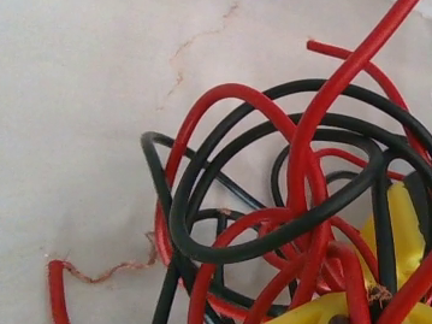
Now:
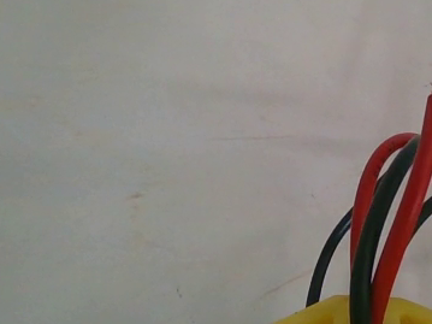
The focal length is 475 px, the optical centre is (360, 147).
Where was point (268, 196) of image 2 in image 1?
out of view
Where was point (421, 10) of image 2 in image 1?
[149, 48]
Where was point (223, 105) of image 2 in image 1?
out of view
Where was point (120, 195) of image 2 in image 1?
out of view
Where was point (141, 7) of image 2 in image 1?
out of view
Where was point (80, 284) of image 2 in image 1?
out of view
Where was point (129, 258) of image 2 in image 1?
out of view
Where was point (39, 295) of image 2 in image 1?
out of view
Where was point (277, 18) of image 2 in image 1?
out of view
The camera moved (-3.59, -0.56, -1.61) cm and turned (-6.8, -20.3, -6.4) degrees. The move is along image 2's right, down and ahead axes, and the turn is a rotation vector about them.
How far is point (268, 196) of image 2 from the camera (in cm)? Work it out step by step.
Match in image 1: out of view, so can't triangulate
Estimated depth ≈ 14.7 cm
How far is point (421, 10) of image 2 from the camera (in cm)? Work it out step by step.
Match in image 1: (149, 48)
Lens distortion: small
Without the rotation = (149, 48) rotated by (6.8, 20.3, 6.4) degrees = (340, -15)
Disparity in x = 340 - 421 = -81 px
Pixels from centre = 340 - 360 = -20 px
Depth = (focal length · move right - pixels from centre · move ahead) / disparity = (475 · (-3.59) - (-20) · (-1.61)) / (-81) = (-1705.25 - 32.2) / (-81) = -1737.45 / (-81) = 21.4 cm
